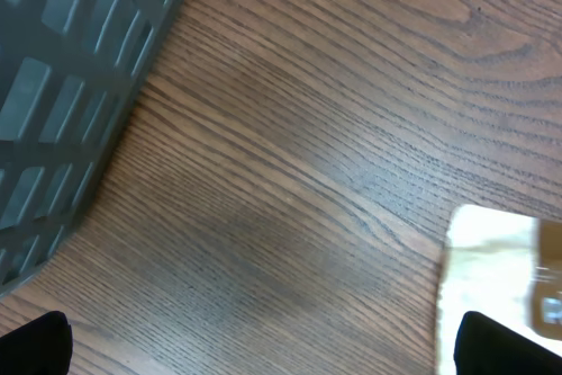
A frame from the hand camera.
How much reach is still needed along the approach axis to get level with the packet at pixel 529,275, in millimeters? 106
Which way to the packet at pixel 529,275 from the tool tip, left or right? right
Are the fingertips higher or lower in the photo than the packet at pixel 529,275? lower
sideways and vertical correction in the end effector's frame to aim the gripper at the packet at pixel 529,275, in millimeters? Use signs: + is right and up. [165, -62]
